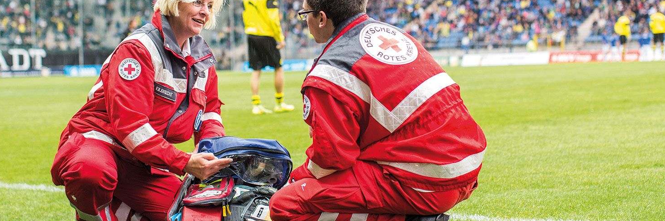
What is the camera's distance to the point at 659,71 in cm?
1701

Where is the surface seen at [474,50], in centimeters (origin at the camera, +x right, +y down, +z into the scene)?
(681, -288, 3381)

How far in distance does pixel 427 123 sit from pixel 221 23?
101 feet

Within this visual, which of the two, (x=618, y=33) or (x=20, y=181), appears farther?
(x=618, y=33)

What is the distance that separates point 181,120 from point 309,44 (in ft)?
98.0

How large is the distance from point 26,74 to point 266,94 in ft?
69.3

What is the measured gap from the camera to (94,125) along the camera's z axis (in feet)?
11.5

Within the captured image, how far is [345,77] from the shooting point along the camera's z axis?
8.97 feet

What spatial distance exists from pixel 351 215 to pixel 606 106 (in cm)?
765

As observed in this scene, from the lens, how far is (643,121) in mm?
7871

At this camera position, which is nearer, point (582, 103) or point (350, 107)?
point (350, 107)

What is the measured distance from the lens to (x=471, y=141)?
2.90 meters

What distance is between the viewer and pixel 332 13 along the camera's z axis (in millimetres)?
2952

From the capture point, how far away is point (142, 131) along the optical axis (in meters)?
3.21

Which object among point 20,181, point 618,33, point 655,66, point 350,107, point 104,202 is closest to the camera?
point 350,107

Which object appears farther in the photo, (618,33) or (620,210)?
(618,33)

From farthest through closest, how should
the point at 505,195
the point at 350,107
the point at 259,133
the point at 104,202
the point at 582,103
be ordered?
the point at 582,103 → the point at 259,133 → the point at 505,195 → the point at 104,202 → the point at 350,107

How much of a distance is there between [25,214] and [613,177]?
391cm

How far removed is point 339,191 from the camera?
281 centimetres

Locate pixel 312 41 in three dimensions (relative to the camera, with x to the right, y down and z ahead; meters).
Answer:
(-0.95, -3.31, 34.02)

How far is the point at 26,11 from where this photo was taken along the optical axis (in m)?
31.7

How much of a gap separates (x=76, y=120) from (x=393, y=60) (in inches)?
67.0

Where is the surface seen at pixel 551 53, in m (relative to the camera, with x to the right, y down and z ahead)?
(9.41, -2.45, 30.33)
